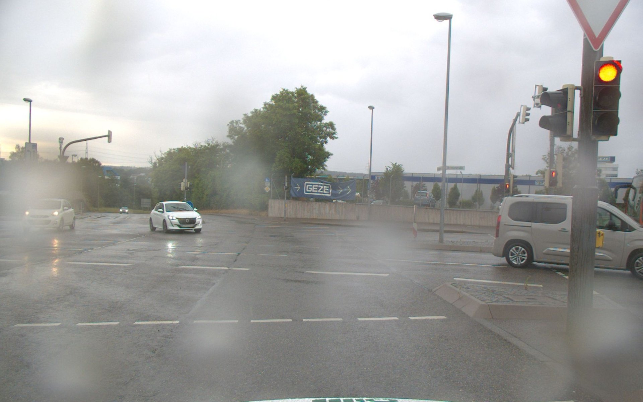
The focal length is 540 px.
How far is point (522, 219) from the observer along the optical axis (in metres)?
13.8

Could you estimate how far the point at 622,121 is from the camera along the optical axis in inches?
236

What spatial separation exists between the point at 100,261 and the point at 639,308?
11.7m

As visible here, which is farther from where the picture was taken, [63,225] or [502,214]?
[63,225]

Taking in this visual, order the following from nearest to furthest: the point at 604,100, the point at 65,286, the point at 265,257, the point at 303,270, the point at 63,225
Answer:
the point at 604,100 → the point at 65,286 → the point at 303,270 → the point at 265,257 → the point at 63,225

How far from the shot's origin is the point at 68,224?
2745cm

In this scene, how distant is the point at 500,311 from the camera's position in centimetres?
735

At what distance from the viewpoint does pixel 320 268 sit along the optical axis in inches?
479

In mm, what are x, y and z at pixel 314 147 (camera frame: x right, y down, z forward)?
(-1114, -4222, 47653)

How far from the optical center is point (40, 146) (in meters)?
38.2

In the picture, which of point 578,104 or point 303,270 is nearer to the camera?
point 578,104

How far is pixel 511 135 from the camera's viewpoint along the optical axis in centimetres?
3098

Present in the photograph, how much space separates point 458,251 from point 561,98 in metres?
11.6

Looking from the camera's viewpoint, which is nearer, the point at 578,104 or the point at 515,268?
the point at 578,104

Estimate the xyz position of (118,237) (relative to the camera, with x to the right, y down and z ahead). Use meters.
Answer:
(-8.61, 1.56, 22.28)

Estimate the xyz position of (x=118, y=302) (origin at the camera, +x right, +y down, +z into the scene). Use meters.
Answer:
(-3.09, 1.48, 8.02)

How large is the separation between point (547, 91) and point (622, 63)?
2.65 feet

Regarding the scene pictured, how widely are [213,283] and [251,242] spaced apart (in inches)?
398

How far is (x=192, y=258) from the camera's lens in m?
14.2

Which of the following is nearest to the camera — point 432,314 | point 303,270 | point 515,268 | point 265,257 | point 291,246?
point 432,314

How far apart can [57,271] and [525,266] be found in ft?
36.6

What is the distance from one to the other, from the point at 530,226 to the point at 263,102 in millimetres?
42064

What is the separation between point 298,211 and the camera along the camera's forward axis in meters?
44.6
